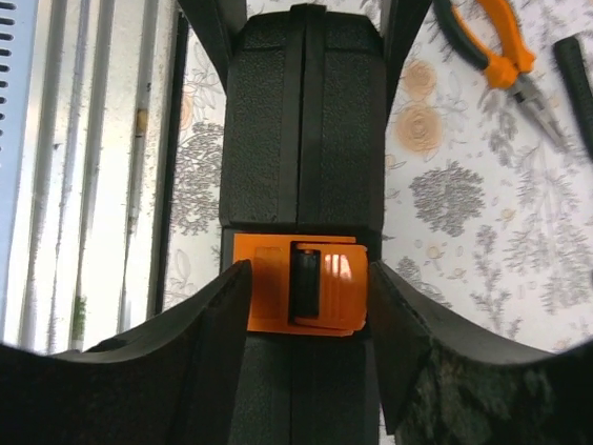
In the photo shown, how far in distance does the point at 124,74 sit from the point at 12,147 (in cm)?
8.9

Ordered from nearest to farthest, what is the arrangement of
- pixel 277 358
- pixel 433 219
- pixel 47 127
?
pixel 277 358
pixel 47 127
pixel 433 219

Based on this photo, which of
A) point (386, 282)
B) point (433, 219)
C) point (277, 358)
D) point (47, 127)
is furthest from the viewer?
point (433, 219)

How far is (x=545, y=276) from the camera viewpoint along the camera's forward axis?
33.0cm

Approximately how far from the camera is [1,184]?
0.906 feet

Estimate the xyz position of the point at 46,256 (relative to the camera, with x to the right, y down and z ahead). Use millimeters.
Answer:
(-167, 22, 279)

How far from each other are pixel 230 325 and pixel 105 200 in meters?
0.215

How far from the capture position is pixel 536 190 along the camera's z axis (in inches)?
13.09

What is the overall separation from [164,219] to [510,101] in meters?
0.291

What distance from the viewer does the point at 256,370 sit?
15.5 centimetres

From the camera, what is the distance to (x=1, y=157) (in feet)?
0.909

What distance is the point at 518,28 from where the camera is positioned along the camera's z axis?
31.8 centimetres

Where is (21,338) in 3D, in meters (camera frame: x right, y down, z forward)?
(-0.180, 0.076, 0.274)

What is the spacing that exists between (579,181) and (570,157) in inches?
0.87

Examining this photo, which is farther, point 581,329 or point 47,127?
point 581,329

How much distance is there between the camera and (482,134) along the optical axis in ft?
1.076

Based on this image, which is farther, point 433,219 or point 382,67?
point 433,219

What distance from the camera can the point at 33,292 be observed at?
0.276 meters

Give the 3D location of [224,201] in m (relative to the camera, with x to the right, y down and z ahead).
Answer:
(-0.028, -0.008, 0.165)

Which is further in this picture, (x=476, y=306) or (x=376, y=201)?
(x=476, y=306)

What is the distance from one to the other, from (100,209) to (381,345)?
0.235 meters

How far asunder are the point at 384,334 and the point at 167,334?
0.196 ft

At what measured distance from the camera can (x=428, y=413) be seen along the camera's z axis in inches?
2.82
